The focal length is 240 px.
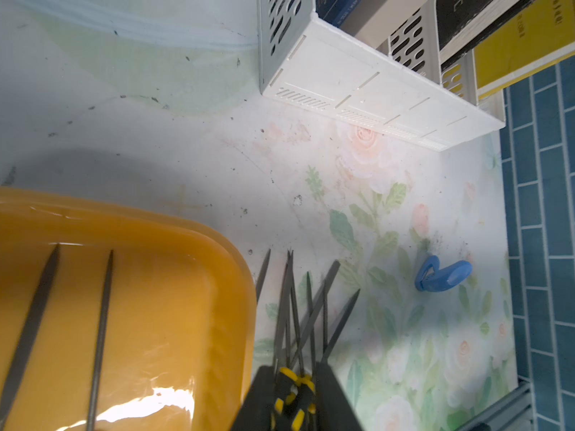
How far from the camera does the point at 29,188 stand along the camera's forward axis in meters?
0.160

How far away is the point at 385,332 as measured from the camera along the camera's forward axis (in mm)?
306

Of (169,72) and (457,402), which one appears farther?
(457,402)

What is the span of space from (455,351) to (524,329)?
30.4 centimetres

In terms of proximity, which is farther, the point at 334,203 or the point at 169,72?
the point at 334,203

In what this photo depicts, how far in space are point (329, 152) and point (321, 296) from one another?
0.513 feet

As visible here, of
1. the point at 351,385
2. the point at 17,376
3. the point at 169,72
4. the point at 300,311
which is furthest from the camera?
the point at 351,385

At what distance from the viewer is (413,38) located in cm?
28.9

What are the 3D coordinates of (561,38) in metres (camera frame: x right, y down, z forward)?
(0.303, -0.183, 0.274)

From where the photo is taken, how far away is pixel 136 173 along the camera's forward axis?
19.0 cm

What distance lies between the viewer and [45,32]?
6.94 inches

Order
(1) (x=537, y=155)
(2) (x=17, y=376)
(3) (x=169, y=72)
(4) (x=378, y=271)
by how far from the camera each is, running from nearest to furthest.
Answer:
(2) (x=17, y=376), (3) (x=169, y=72), (4) (x=378, y=271), (1) (x=537, y=155)

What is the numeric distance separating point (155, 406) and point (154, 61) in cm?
25.2

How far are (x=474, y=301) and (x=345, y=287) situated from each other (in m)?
0.329

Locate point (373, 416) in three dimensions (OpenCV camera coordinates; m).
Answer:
(0.105, 0.230, 0.279)

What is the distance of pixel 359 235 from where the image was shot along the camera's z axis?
0.302 metres

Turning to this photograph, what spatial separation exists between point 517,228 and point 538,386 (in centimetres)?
32.9

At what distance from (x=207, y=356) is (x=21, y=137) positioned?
0.188 m

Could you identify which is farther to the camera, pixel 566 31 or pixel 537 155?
pixel 537 155

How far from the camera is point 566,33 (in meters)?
0.271

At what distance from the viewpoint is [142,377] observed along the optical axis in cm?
17.2

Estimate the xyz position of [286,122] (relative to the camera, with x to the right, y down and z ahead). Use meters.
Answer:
(-0.001, -0.092, 0.265)

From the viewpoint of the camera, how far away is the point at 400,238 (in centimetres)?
34.3
